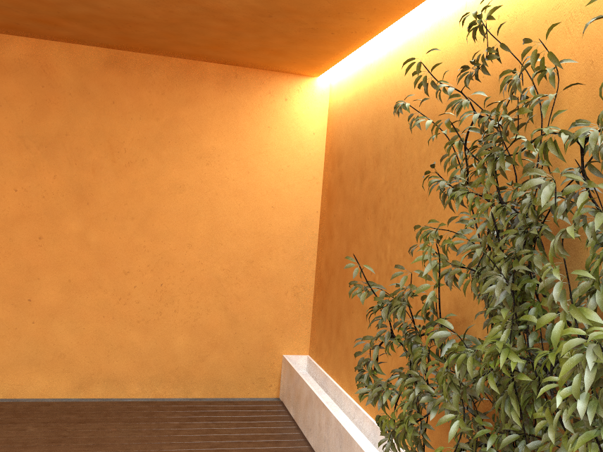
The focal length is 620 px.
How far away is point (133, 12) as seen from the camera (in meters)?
4.23

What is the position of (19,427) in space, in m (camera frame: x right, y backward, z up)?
(-2.06, -4.66, -1.47)

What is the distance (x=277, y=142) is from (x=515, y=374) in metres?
3.90

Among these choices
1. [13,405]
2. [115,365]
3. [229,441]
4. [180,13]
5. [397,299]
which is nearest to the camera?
[397,299]

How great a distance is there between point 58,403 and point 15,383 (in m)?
0.41

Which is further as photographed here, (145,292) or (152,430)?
(145,292)

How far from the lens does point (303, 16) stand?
3993 mm

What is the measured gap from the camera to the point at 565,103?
2428 millimetres

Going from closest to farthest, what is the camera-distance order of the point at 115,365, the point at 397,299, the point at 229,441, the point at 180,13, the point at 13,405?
the point at 397,299
the point at 180,13
the point at 229,441
the point at 13,405
the point at 115,365

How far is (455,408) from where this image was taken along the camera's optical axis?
2.18 metres

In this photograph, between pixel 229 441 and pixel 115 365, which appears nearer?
pixel 229 441

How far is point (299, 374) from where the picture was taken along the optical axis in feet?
17.1

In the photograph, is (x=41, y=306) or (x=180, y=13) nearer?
(x=180, y=13)

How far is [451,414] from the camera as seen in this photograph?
2178mm

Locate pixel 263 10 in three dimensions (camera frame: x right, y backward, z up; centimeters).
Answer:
(-24, -395, 137)

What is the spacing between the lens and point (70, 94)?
5297 millimetres

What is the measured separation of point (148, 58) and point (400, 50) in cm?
238

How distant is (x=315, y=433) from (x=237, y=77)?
10.2ft

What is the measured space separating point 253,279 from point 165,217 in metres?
0.97

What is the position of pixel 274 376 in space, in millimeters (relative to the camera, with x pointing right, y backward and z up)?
(-249, -5819, -1389)

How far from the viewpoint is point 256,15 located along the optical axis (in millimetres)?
4064

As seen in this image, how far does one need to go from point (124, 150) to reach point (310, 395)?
259cm

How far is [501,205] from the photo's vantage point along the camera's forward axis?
2.28 m
